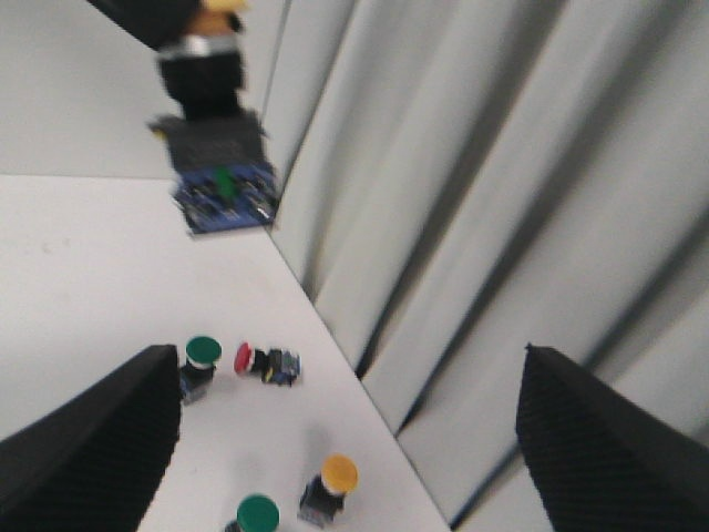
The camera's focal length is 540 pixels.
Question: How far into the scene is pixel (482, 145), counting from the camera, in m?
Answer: About 0.584m

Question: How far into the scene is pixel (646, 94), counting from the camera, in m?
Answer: About 0.426m

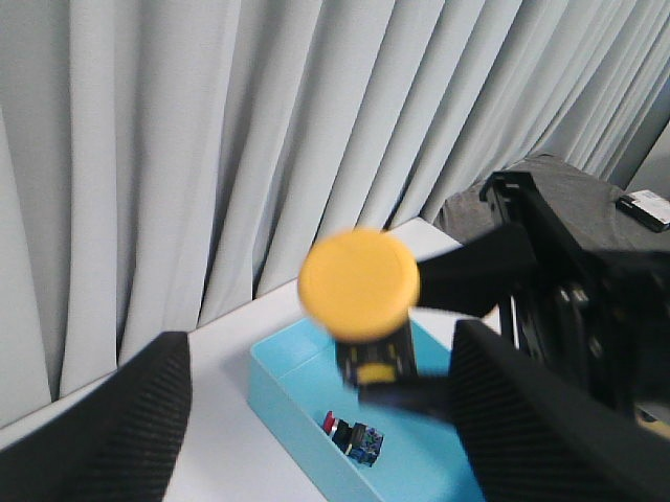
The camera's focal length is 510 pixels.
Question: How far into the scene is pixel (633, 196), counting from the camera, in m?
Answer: About 1.480m

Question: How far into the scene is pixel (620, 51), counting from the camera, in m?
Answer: About 1.447m

